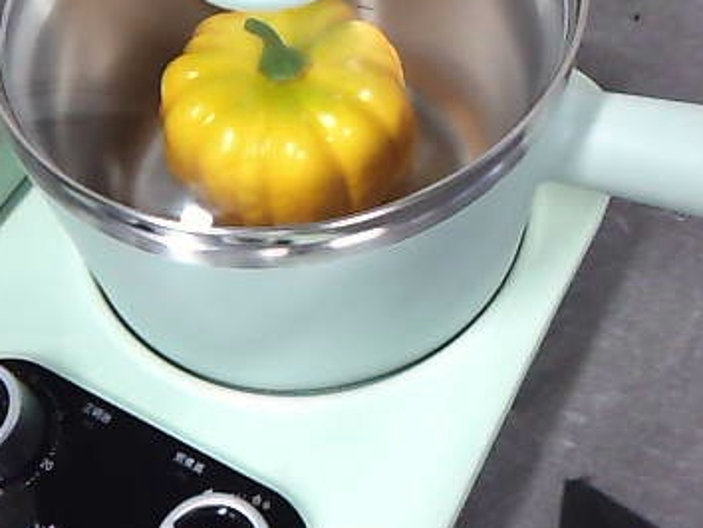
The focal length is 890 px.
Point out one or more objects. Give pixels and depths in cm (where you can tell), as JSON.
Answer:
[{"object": "pumpkin", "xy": [286, 110], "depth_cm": 26.4}, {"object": "lid", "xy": [279, 22]}, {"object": "small steamer", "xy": [298, 292], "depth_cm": 21.6}]

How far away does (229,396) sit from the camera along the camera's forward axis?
273 millimetres

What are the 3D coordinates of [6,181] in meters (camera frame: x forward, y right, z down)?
(0.305, -0.119, -0.029)

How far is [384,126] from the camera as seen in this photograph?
268 millimetres

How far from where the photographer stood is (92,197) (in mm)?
201

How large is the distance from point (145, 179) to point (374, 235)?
0.339 feet

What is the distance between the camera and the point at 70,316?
11.37 inches

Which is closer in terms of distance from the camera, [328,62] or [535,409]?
[328,62]

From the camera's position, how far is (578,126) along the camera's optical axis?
0.787 ft

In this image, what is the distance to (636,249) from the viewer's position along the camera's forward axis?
0.358m

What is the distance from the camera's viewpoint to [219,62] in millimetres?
273

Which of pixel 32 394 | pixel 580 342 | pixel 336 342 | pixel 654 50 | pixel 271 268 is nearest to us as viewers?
pixel 271 268

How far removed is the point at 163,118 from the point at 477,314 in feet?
0.380

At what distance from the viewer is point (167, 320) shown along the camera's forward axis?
0.245m

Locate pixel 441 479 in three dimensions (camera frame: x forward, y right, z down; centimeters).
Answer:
(25.8, 2.6, 6.2)

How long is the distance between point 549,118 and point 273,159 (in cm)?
8.2

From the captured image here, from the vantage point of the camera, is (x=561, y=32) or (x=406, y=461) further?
(x=406, y=461)

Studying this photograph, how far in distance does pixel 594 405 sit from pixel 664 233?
80 mm
